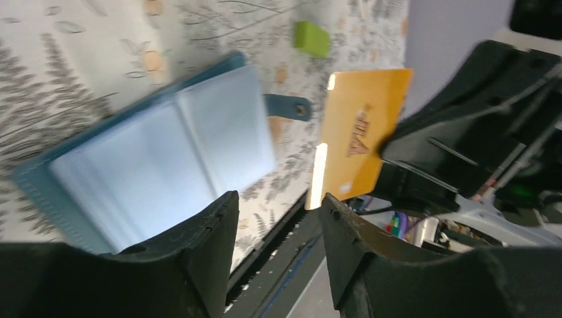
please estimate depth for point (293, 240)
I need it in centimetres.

about 35.9 cm

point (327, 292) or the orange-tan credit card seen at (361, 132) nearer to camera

the orange-tan credit card seen at (361, 132)

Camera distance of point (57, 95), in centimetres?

about 13.2 cm

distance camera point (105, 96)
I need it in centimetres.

about 14.9 cm

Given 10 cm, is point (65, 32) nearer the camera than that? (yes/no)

no

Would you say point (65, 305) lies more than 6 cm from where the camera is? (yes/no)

no

